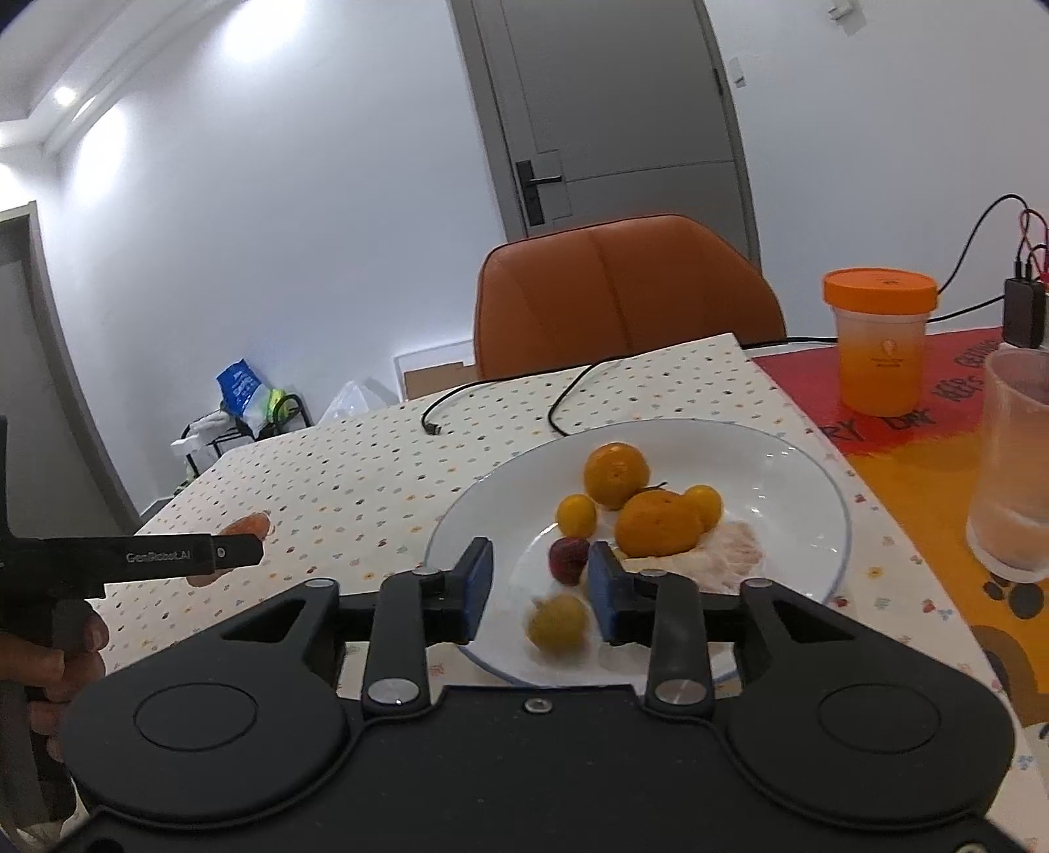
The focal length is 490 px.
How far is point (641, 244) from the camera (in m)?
0.71
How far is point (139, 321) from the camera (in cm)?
176.8
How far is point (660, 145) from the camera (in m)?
1.44
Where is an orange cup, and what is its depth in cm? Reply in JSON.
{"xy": [883, 309], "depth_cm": 28.1}
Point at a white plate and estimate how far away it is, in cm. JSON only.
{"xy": [770, 484], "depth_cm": 24.5}
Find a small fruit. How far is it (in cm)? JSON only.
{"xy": [617, 472], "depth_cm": 27.8}
